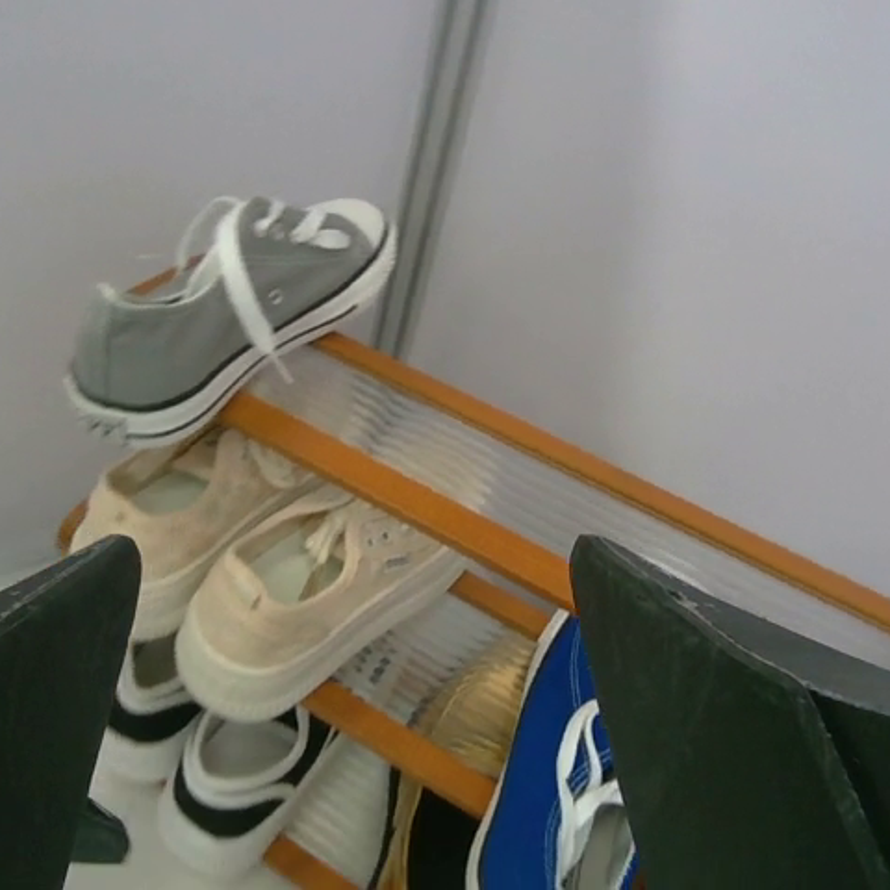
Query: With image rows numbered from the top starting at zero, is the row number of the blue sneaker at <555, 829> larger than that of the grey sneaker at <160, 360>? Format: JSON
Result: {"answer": "yes"}
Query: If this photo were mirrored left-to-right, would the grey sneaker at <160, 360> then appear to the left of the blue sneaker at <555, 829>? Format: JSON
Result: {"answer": "no"}
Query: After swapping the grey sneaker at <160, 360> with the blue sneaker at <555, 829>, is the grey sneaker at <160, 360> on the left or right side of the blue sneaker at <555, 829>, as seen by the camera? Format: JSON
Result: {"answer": "right"}
